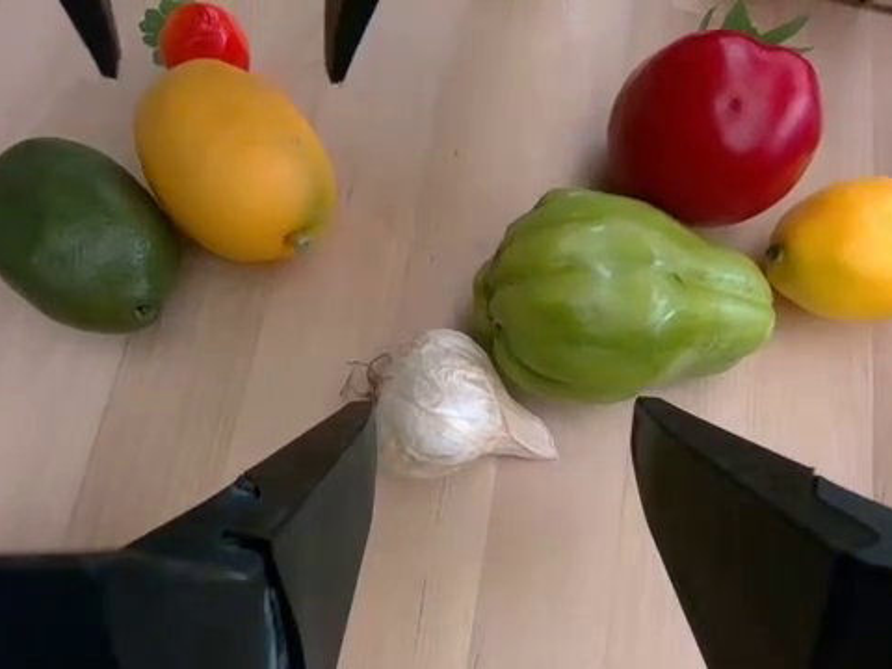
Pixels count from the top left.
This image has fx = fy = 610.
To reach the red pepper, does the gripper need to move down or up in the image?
up
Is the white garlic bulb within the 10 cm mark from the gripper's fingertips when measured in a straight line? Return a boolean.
true
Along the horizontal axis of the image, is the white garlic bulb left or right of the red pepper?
left
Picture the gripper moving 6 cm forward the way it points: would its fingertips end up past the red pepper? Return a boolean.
false
